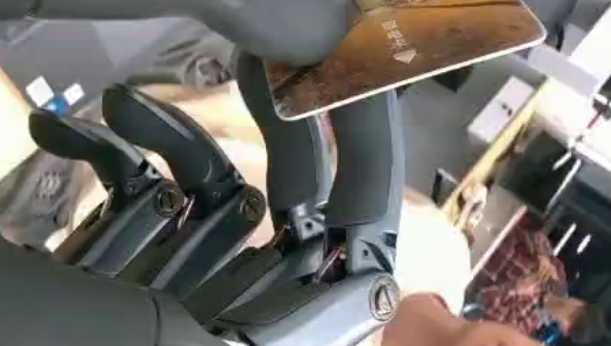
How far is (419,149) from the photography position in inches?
122.40

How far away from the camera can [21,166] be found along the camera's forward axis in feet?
1.854

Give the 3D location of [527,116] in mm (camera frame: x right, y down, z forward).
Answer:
(1169, -298, 3034)

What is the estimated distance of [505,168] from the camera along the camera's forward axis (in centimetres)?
327.6

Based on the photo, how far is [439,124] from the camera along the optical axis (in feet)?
10.349

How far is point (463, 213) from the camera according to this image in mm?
2794

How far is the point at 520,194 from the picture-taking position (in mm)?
3259

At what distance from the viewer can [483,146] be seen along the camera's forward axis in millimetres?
2954

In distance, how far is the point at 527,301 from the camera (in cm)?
291.7

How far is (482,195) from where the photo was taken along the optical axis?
9.387 feet

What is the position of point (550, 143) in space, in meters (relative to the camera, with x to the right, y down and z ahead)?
(1.372, -0.164, 3.215)

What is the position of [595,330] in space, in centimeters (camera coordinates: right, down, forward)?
(148.7, 80.9, 291.9)
